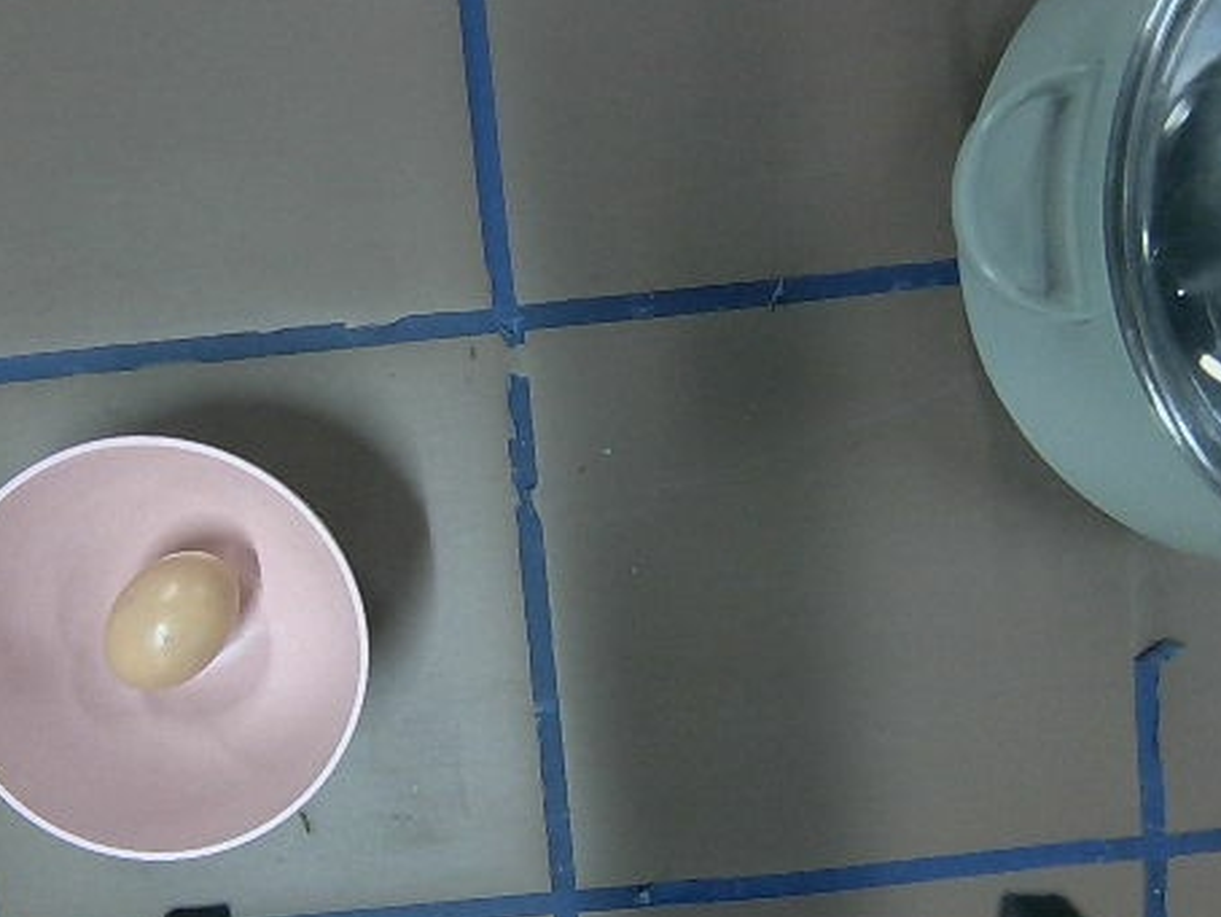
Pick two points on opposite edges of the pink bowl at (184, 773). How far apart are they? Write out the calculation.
Physical span ≈ 14.4 cm
Edge pixels: (116, 852), (185, 441)
Span in pixels = √((185 - 116)² + (852 - 441)²) = 417 px
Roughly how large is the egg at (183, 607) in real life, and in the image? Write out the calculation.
Physical span ≈ 5.8 cm
Edge pixels: (116, 675), (228, 563)
Span in pixels = √((228 - 116)² + (675 - 563)²) = 158 px
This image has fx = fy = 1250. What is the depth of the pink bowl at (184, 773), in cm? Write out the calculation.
Depth = focal length × physical span / span in pixels = 1250 × 14.4 / 417 = 43.2 cm
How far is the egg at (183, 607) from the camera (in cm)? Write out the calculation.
Depth = focal length × physical span / span in pixels = 1250 × 5.8 / 158 = 45.9 cm
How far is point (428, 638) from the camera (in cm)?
49.7
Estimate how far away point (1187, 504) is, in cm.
37.8
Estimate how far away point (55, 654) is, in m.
0.477
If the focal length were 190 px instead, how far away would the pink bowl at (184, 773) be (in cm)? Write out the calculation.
Depth = focal length × physical span / span in pixels = 190 × 14.4 / 417 = 6.6 cm
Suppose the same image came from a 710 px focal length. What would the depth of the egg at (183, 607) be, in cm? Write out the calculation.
Depth = focal length × physical span / span in pixels = 710 × 5.8 / 158 = 26.1 cm
